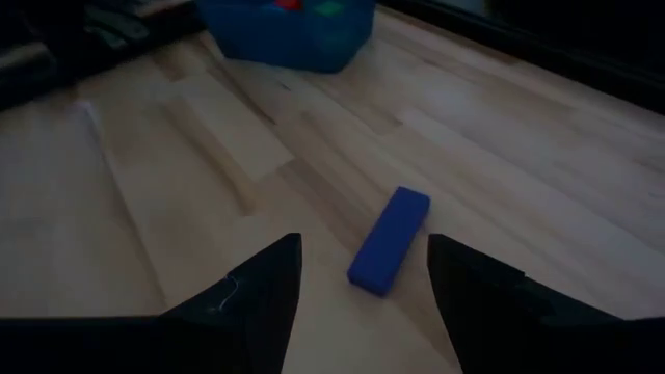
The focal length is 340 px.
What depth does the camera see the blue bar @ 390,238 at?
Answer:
About 20.9 centimetres
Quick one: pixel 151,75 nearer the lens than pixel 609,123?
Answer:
No
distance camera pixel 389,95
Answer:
About 32.9 centimetres
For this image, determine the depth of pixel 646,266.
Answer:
About 19.6 centimetres
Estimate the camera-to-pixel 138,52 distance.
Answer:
About 43.7 centimetres
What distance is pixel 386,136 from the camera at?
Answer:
About 29.2 centimetres
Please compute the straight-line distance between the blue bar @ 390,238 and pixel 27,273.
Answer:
About 26.1 centimetres
